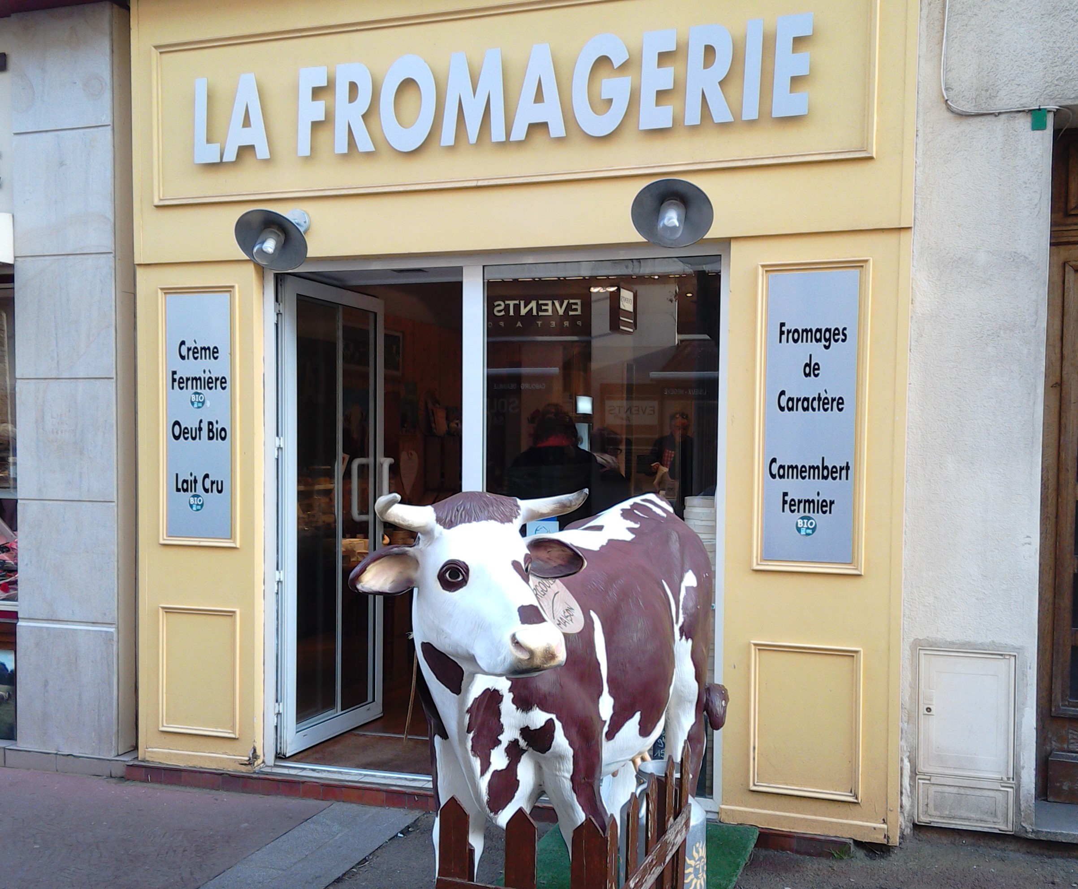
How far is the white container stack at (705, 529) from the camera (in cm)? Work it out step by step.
Endpoints: (712, 495), (713, 570)
Physical size: about 37.9 cm
Size in the image = sqrt((713 - 712)^2 + (570 - 495)^2) = 75 px
Focal length: about 980 px
Distance = focal length * physical size / size in the image = 980 * 37.9 / 75 = 495.2 cm
